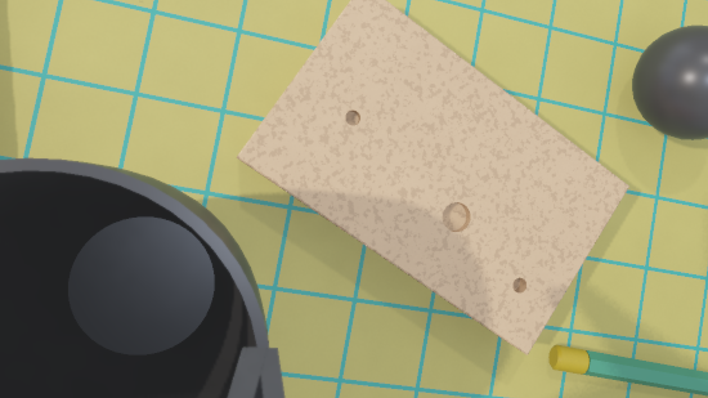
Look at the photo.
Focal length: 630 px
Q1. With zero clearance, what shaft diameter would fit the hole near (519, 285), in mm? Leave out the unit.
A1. 5

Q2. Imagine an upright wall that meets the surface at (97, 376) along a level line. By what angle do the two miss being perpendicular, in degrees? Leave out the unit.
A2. 75

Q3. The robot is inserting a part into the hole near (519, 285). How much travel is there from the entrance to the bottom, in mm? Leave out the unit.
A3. 6

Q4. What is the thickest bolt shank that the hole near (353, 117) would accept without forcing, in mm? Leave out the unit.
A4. 5

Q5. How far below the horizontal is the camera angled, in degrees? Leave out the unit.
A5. 81

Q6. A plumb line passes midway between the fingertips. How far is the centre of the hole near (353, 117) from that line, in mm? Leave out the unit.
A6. 76

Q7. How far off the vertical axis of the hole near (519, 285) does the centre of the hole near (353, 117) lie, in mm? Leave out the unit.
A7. 81

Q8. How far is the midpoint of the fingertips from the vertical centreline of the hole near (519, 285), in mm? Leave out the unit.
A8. 121

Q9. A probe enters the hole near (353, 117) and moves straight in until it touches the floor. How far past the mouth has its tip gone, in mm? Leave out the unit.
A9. 5

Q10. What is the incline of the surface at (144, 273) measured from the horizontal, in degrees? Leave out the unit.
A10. 0

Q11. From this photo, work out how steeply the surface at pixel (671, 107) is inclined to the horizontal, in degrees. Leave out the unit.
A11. 65

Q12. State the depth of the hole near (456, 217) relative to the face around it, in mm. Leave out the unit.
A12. 5

